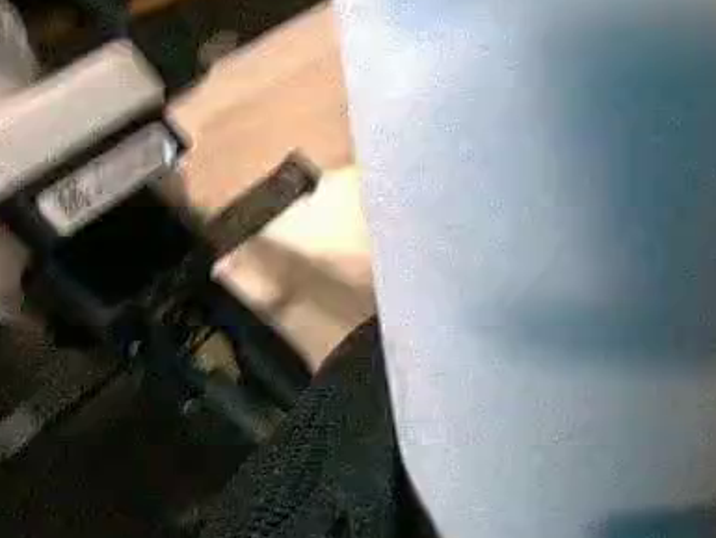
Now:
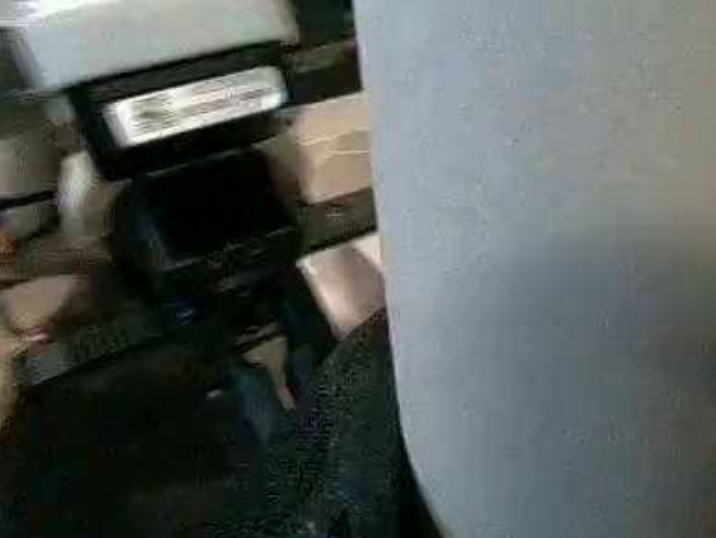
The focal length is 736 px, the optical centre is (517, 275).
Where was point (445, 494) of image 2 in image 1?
on the gripper
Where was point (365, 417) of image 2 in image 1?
on the gripper
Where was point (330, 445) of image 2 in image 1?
on the gripper
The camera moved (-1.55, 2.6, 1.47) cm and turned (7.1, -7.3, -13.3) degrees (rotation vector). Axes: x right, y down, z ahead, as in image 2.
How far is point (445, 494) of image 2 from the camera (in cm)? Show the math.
In image 1: it moves with the camera, so can't triangulate
Depth ≈ 6.7 cm
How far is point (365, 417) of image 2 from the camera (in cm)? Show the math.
In image 1: it moves with the camera, so can't triangulate
Depth ≈ 7.2 cm
